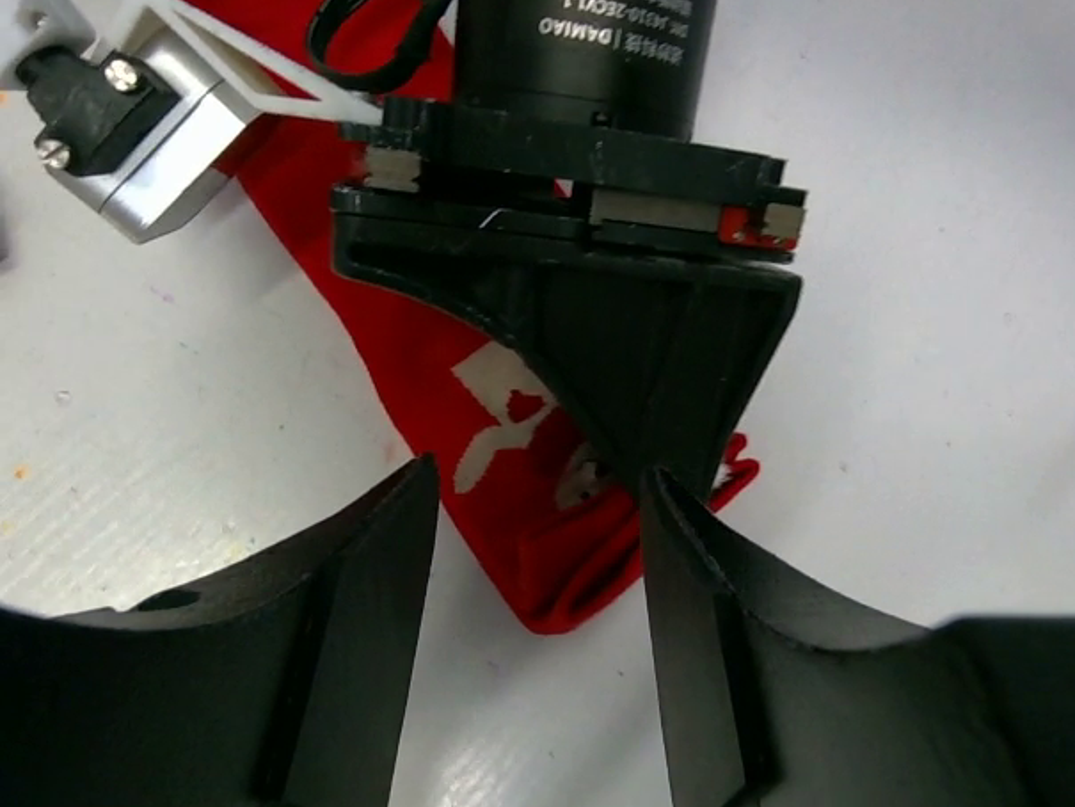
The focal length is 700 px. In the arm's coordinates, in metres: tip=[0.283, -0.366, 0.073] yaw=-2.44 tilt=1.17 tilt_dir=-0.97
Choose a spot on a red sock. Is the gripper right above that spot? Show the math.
Red sock: at (539, 512)
Where the gripper would land: (503, 505)
Offset right in the image ≈ 0.011 m
Offset up in the image ≈ -0.001 m
Image right, in the arm's axes = (cos(yaw), sin(yaw)) = (cos(-2.44), sin(-2.44)) = (-0.764, -0.645)
Image up, in the arm's axes = (-sin(yaw), cos(yaw)) = (0.645, -0.764)
Move = offset right · image right + offset up · image up = 0.011 · (-0.764, -0.645) + (-0.001) · (0.645, -0.764) = (-0.009, -0.006) m
Target = tip + move = (0.283, -0.366) + (-0.009, -0.006) = (0.274, -0.372) m
Distance to move = √((-0.009)² + (-0.006)²) = 0.011 m
Lined up (within 0.02 m)? 0.011 < 0.02, so yes
